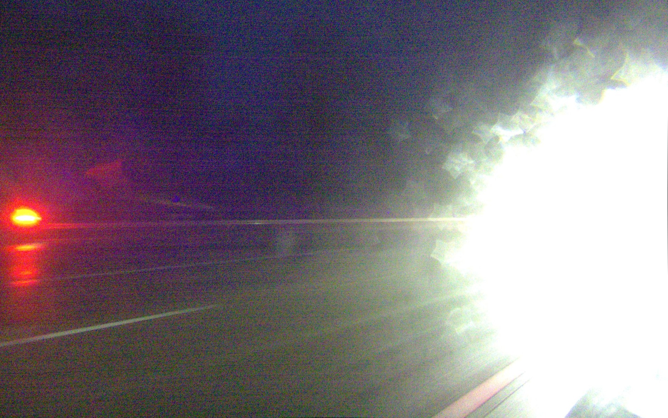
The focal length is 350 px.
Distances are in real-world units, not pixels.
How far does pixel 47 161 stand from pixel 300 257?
3927cm

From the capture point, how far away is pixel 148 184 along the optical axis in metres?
33.9

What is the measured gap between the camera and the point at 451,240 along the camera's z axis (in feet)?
49.4

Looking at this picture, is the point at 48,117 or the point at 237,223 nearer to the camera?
the point at 237,223

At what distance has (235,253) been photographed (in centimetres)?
987

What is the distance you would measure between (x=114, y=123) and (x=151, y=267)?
1259 inches

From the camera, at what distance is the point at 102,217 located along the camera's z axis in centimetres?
2202

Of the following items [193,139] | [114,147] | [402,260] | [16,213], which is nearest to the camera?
[402,260]

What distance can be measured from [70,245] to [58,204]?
5.97m

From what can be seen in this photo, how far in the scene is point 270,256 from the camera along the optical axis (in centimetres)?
1006

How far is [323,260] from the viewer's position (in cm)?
937

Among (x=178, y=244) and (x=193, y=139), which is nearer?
(x=178, y=244)

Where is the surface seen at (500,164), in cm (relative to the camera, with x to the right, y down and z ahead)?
(3412, -776, 6913)

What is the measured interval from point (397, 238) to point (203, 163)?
32020mm

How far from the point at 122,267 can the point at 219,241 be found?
20.9 ft

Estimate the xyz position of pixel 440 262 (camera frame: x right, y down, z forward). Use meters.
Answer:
(2.93, 1.47, 9.15)

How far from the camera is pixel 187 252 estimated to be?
430 inches

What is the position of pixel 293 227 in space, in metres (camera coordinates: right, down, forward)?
(-3.01, 1.87, 29.16)

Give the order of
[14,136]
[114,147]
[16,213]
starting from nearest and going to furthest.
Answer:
[16,213] < [14,136] < [114,147]

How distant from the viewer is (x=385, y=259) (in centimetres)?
966

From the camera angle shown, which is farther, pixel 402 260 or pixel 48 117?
pixel 48 117

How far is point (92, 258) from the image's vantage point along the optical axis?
931cm

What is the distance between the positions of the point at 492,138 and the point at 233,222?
61.1 metres
